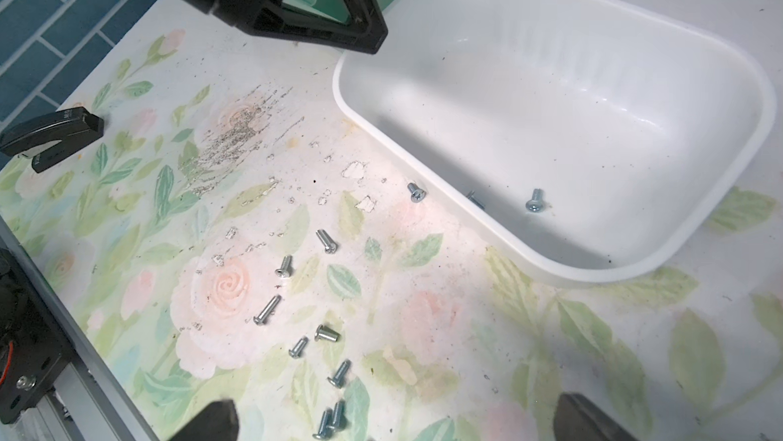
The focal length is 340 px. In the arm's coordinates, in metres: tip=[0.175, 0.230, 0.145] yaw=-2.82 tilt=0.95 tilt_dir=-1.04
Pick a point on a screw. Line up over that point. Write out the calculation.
Screw: pixel (260, 319)
Going straight down, the gripper lands at: (445, 401)
Gap right in the picture ≈ -0.142 m
Gap up in the picture ≈ 0.052 m
Picture right, in the arm's axes = (cos(yaw), sin(yaw)) = (cos(-2.82), sin(-2.82)) = (-0.949, -0.316)
Picture up, in the arm's axes = (-sin(yaw), cos(yaw)) = (0.316, -0.949)
Move = gap right * picture right + gap up * picture up = -0.142 * (-0.949, -0.316) + 0.052 * (0.316, -0.949) = (0.151, -0.004) m
Goal = tip + move = (0.175, 0.230) + (0.151, -0.004) = (0.326, 0.226) m
Length of the move = sqrt(0.151^2 + (-0.004)^2) = 0.151 m
Already lined up (within 0.02 m)? 0.151 >= 0.02, so no
